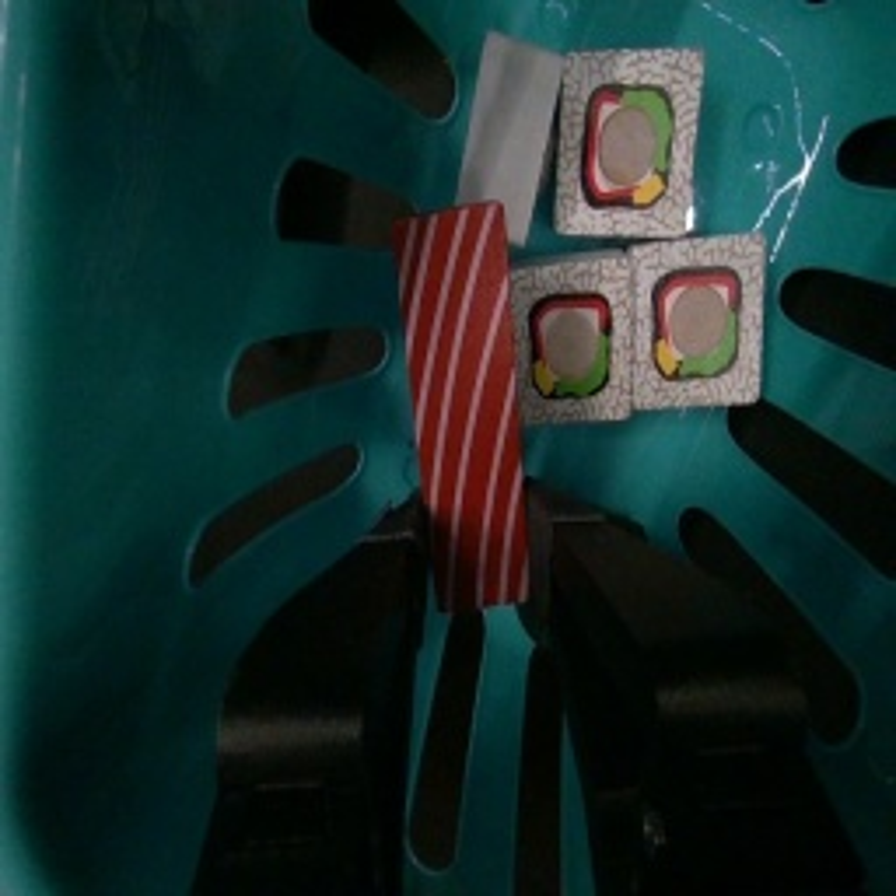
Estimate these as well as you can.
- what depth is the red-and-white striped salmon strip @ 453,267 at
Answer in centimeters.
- The camera is separated from the red-and-white striped salmon strip @ 453,267 by 12.0 centimetres.
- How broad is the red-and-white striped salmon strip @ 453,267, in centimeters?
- Side to side, the width of the red-and-white striped salmon strip @ 453,267 is about 2.3 centimetres.
